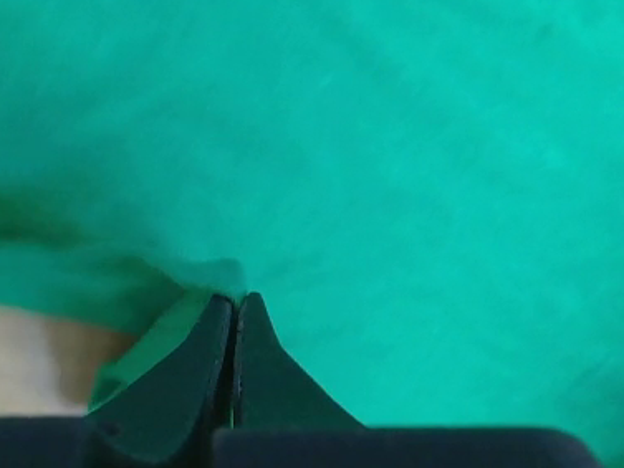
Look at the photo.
the green cloth @ (360, 68) depth (millimeters):
289
the green cloth @ (360, 68) distance from the spot at (512, 90) (millimeters):
93
the spot at (65, 159) z-depth (millimeters):
236
closer: the spot at (611, 38) or the spot at (196, 35):
spot at (196, 35)
the spot at (436, 334) z-depth (millimeters):
351
the spot at (578, 192) camera range (millimeters):
379
